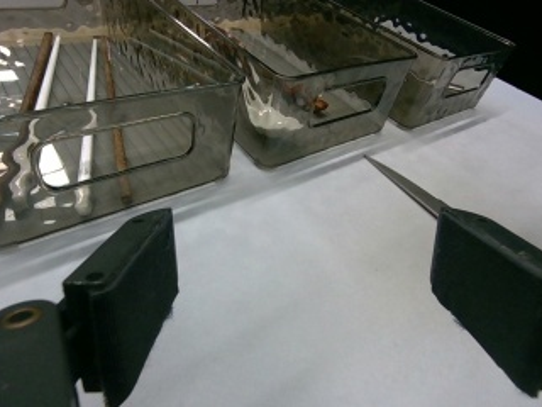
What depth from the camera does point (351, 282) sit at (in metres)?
0.221

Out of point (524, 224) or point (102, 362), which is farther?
point (524, 224)

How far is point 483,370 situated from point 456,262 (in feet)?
0.481

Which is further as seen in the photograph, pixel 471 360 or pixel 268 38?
pixel 268 38

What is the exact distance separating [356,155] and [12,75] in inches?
11.86

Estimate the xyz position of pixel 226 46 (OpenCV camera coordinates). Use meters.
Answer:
(-0.032, -0.110, 0.259)

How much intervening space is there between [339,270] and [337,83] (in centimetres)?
13.2

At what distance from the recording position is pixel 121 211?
22.6cm

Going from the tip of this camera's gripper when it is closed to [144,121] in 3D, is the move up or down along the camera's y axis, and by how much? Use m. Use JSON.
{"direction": "up", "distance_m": 0.051}

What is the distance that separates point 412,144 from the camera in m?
0.353

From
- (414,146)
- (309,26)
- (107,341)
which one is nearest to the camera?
(107,341)

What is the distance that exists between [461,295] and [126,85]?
0.328 meters

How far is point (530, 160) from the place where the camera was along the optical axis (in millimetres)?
378

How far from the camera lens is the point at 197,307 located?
0.191 meters

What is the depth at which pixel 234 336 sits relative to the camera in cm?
18.3

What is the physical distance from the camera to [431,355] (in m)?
0.194

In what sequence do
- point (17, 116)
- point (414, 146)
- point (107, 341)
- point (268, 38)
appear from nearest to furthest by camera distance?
point (107, 341) → point (17, 116) → point (414, 146) → point (268, 38)

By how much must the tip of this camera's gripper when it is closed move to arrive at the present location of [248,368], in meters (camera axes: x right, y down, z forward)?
(-0.022, 0.070, 0.059)

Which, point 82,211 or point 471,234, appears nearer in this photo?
point 471,234

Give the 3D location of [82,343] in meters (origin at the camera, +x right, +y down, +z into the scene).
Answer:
(-0.034, 0.025, 0.066)

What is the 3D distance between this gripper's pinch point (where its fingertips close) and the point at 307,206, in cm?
15.0

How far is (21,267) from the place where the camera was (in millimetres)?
189

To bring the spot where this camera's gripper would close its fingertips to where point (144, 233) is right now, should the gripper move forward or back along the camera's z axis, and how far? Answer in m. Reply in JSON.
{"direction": "back", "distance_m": 0.030}

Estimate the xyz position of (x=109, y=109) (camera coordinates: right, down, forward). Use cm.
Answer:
(-7.8, -4.5, 17.7)

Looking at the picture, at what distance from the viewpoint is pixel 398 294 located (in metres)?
0.220

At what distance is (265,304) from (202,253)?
48mm

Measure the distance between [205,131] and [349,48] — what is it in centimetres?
21.9
